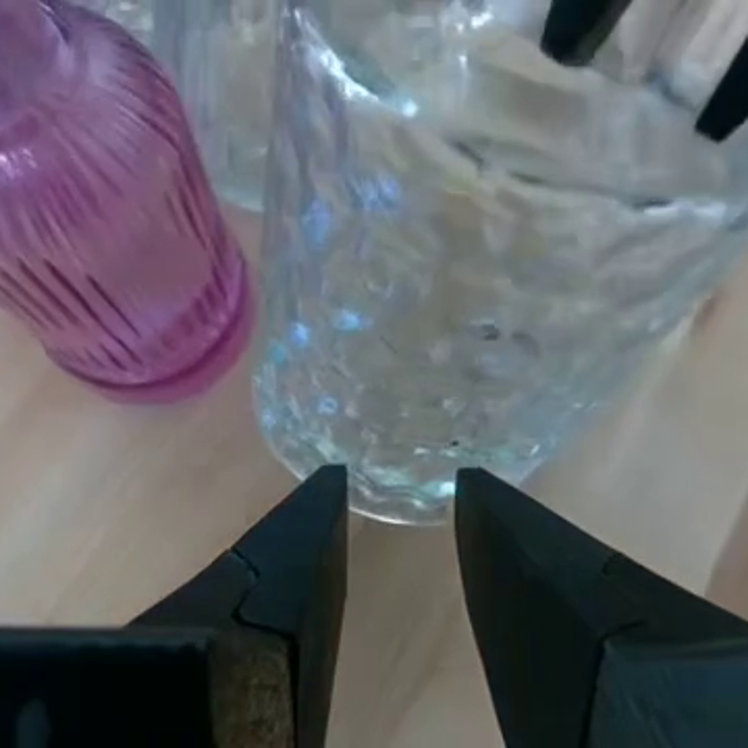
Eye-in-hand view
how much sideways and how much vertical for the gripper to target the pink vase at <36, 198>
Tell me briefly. You'd go 7.0 cm to the left and 4.4 cm up.
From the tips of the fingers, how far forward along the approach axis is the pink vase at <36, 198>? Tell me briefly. 3.6 cm more.
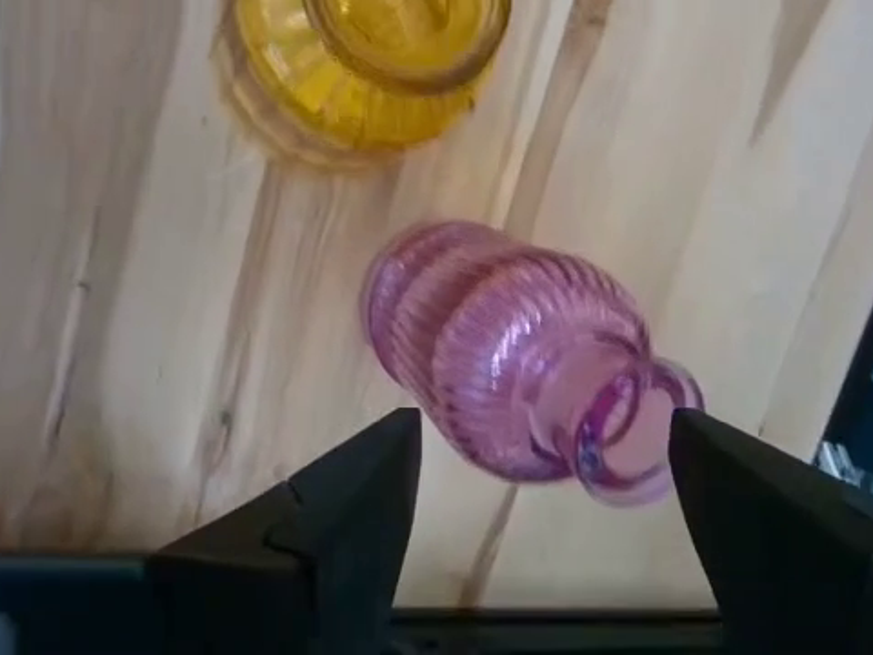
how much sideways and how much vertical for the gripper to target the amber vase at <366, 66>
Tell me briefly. You'd go 3.2 cm to the left and 6.4 cm up.
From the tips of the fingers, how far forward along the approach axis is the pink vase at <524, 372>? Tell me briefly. 2.3 cm more.
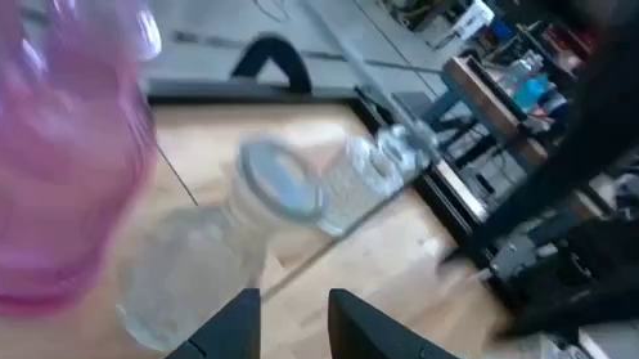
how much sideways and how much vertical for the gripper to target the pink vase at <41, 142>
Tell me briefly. You'd go 8.2 cm to the left and 3.8 cm up.
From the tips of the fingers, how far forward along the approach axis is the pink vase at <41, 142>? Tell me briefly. 4.0 cm more.
